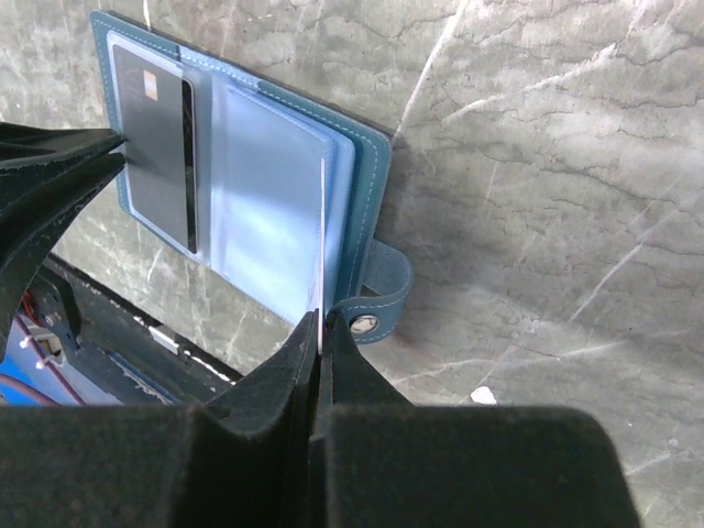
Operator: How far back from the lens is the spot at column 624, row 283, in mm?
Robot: 133mm.
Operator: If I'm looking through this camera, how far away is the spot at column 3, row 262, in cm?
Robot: 17.0cm.
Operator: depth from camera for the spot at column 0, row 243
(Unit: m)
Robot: 0.174m.
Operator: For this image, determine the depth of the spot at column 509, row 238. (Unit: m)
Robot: 0.147m.
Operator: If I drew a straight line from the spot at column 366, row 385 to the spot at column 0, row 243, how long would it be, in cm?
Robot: 16.2cm.
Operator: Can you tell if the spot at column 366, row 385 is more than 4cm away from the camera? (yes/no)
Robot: Yes.
